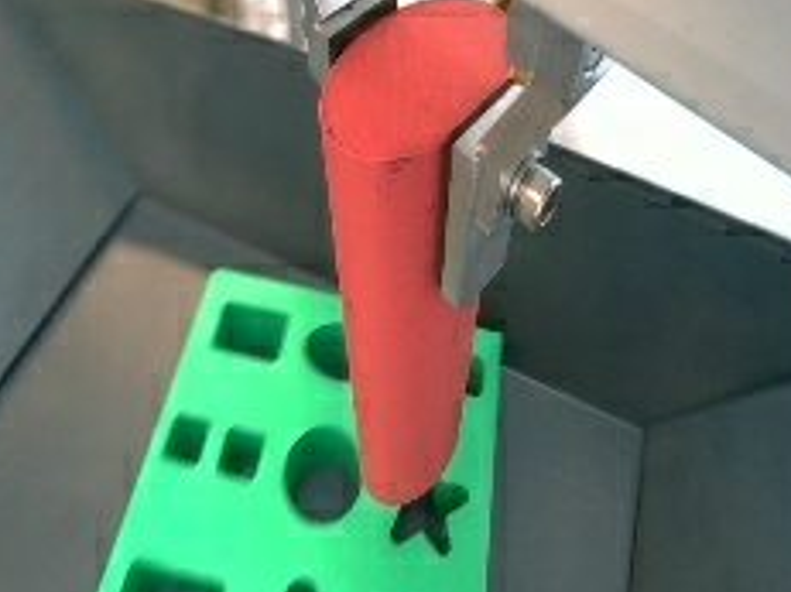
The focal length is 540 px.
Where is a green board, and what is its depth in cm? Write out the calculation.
Pixel: (248, 590)
Edge pixels: (137, 483), (483, 566)
Apparent size = sqrt((483 - 137)**2 + (566 - 483)**2) = 356 px
True size ~ 22.7 cm
Distance = focal length * true size / apparent size = 540 * 22.7 / 356 = 34.4 cm
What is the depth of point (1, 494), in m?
0.390
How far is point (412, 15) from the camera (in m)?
0.136
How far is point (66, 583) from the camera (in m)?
0.365
